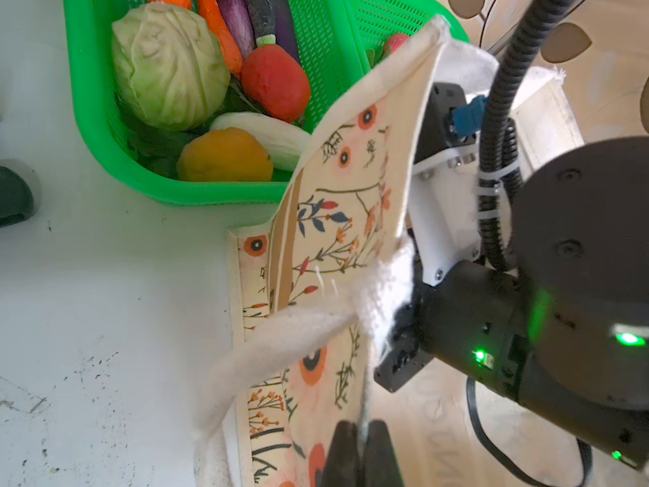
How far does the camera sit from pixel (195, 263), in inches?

about 13.5 inches

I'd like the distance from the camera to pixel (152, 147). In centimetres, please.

about 33.9 centimetres

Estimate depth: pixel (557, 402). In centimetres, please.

about 12.1 centimetres

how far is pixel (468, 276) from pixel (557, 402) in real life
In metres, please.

about 0.067 metres

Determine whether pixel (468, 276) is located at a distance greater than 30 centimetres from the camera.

no

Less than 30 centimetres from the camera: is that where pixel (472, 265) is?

yes

